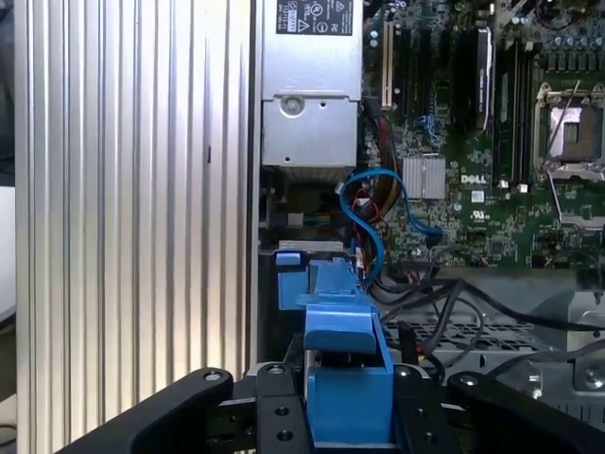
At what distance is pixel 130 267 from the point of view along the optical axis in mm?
415

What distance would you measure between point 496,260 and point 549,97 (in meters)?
0.176

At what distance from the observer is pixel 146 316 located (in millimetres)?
416

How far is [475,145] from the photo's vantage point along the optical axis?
1.282 feet

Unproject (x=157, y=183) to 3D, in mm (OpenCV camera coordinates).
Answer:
(-159, -54, 412)

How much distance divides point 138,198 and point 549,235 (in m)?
0.447

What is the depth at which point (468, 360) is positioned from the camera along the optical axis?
0.320m

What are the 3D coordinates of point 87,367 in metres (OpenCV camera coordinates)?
(-0.241, 0.152, 0.417)

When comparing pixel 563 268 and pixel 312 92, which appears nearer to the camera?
pixel 312 92

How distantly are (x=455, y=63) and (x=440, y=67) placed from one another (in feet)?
0.046

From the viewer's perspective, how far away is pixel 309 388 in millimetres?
105

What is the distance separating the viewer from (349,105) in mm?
247

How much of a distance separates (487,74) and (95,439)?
363mm

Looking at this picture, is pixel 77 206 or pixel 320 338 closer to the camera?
pixel 320 338

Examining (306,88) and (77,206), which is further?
(77,206)

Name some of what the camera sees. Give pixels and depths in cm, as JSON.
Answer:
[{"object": "blue carrier", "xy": [346, 379], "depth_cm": 10.6}]

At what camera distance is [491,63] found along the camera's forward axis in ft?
1.049

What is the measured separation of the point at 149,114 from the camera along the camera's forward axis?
0.410 metres
